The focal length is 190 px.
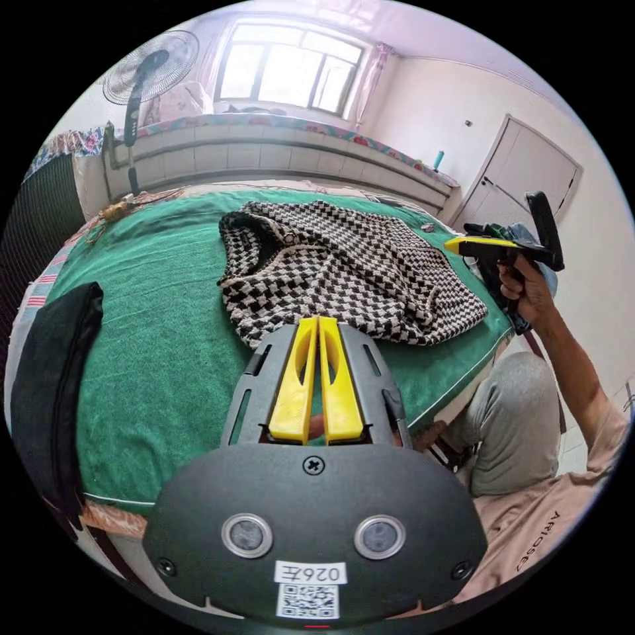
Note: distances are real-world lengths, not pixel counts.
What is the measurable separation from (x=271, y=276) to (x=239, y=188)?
1.743 feet

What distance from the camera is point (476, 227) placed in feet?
1.953

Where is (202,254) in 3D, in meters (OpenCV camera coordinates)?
(-0.233, -0.133, 0.306)

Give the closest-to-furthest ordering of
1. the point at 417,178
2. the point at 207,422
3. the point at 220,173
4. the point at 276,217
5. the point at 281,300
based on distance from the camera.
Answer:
the point at 207,422 → the point at 281,300 → the point at 276,217 → the point at 220,173 → the point at 417,178

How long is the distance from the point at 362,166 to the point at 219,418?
1868 mm

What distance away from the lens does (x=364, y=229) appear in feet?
1.404

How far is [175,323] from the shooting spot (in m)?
0.216

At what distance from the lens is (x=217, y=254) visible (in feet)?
1.022

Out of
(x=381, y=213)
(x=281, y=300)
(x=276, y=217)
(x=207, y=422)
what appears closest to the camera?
(x=207, y=422)

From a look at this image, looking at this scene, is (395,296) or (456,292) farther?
(456,292)

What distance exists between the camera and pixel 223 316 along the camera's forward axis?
24.2 centimetres

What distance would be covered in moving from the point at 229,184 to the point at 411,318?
2.570 feet

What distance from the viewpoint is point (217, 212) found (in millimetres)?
404

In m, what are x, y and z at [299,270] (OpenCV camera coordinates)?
(-0.038, -0.090, 0.312)

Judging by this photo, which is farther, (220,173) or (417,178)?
(417,178)

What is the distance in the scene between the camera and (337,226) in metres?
0.442

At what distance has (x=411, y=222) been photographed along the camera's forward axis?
2.322 feet

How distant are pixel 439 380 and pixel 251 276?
0.347 meters

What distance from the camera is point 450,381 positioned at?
0.912 ft

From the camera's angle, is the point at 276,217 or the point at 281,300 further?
the point at 276,217

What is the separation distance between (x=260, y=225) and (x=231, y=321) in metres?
0.224

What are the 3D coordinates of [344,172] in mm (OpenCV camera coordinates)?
(188, -1253, 1252)

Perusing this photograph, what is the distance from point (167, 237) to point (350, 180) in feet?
5.179
